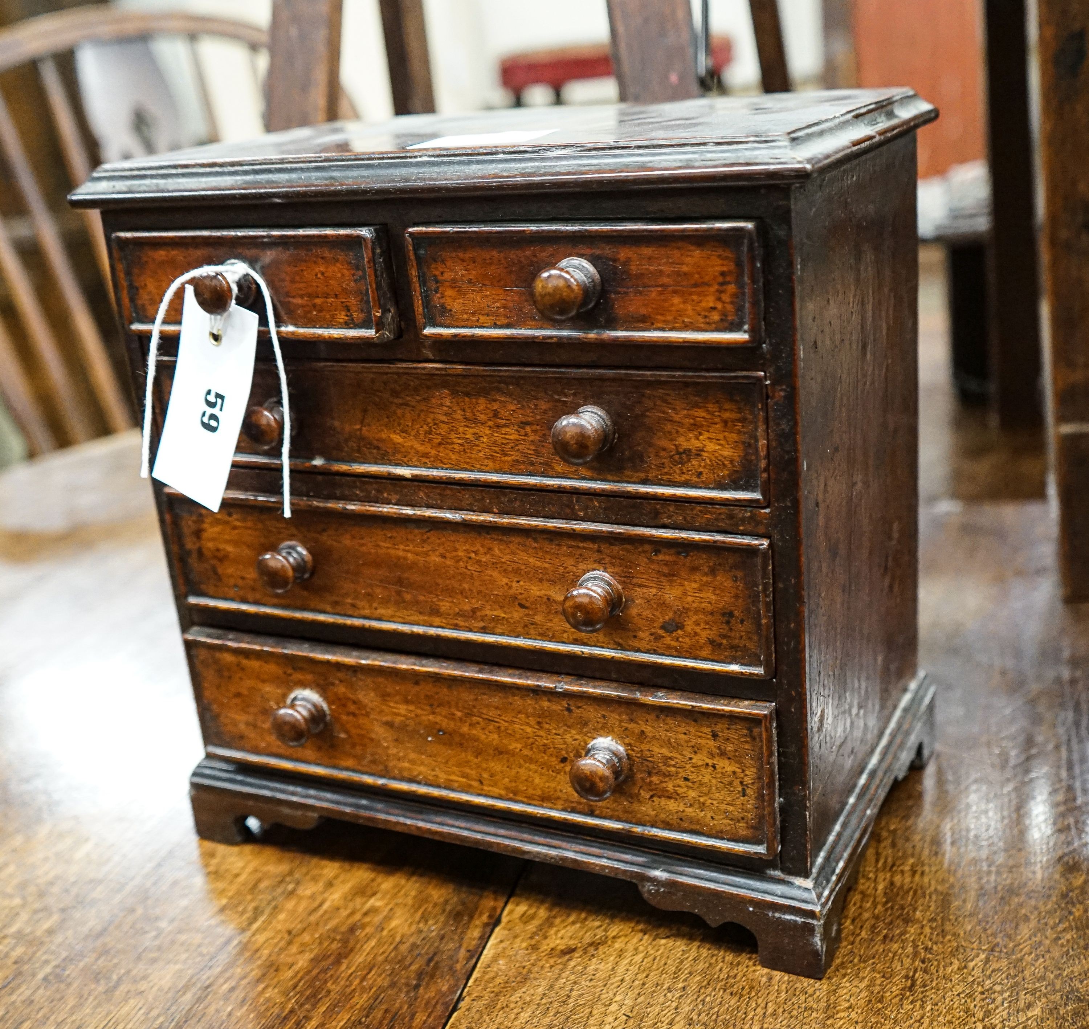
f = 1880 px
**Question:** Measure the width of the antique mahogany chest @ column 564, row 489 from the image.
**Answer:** About 285 millimetres

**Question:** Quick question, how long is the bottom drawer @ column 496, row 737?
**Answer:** About 220 millimetres

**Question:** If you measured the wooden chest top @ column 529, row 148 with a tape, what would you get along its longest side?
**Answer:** About 295 millimetres

